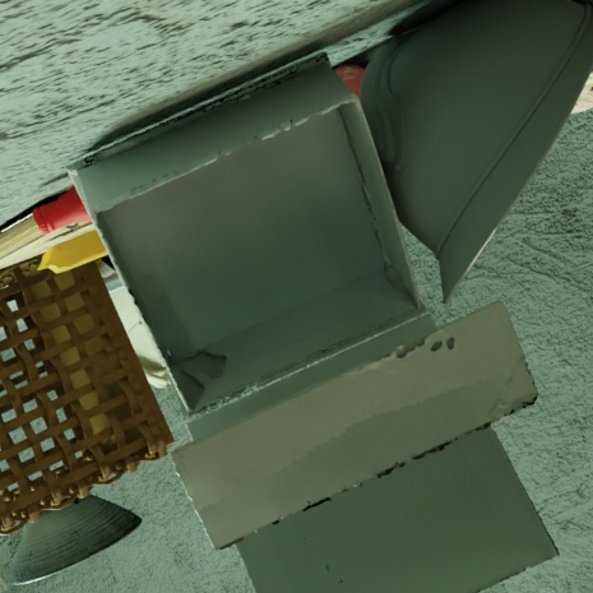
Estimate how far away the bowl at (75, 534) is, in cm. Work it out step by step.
Opposite edges: (9, 581), (138, 515)
Actual size ≈ 13.9 cm
Size in pixels = √((138 - 9)² + (581 - 515)²) = 145 px
Focal length ≈ 1170 px
Depth = focal length × actual size / size in pixels = 1170 × 13.9 / 145 = 112.2 cm
